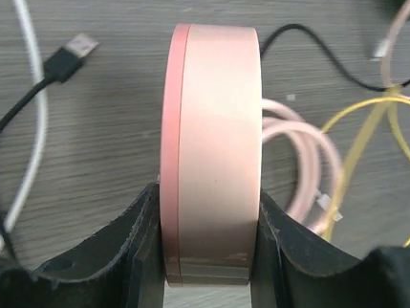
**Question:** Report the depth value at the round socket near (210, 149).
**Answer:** 10.2 cm

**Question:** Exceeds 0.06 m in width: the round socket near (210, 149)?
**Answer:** No

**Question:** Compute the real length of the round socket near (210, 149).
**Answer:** 8.3 cm

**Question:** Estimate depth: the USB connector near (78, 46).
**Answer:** 20.0 cm

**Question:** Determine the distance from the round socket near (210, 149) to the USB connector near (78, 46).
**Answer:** 13.3 cm

